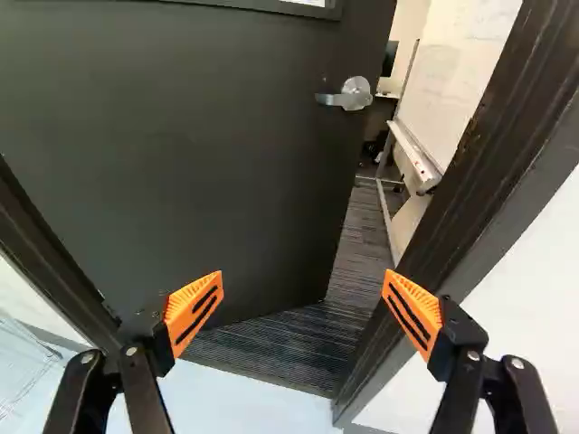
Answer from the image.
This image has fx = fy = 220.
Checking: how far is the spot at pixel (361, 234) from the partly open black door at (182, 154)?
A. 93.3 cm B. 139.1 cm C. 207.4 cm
B

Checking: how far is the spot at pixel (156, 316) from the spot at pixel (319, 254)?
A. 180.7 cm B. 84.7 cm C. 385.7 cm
B

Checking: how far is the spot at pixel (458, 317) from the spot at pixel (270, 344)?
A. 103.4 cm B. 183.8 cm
A

